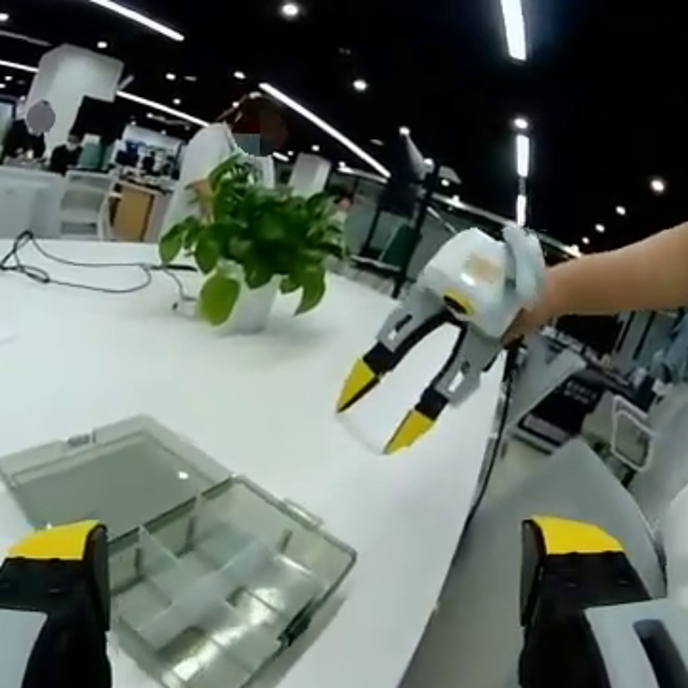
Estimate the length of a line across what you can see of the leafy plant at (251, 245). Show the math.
Physical size ~ 27.5 cm
Endpoints: (214, 324), (279, 188)
Size in the image = sqrt((279 - 214)**2 + (324 - 188)**2) = 151 px
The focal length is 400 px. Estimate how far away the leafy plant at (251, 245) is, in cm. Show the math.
Depth = focal length * physical size / size in the image = 400 * 27.5 / 151 = 72.8 cm
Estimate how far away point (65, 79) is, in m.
3.678
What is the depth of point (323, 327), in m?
0.989
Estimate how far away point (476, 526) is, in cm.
39.0
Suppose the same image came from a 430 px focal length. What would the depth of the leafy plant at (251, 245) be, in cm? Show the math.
Depth = focal length * physical size / size in the image = 430 * 27.5 / 151 = 78.3 cm
